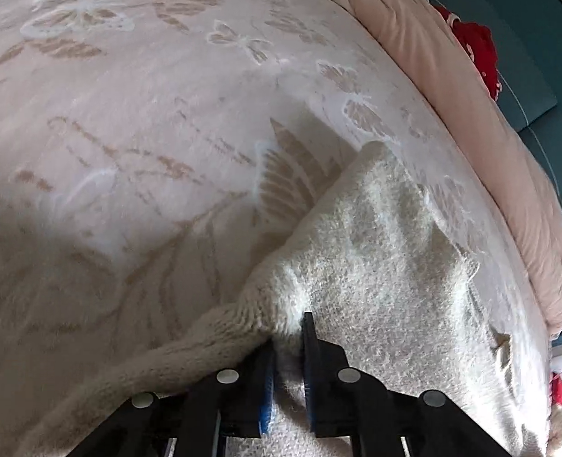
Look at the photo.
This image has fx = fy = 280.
| depth offset the point at (506, 246) relative to the point at (75, 220) (cm) | 44.8 |
| farther object (the point at (248, 380) | the point at (289, 184)) | point at (289, 184) |
| the point at (515, 353) observed depth (cm) | 34.1 |
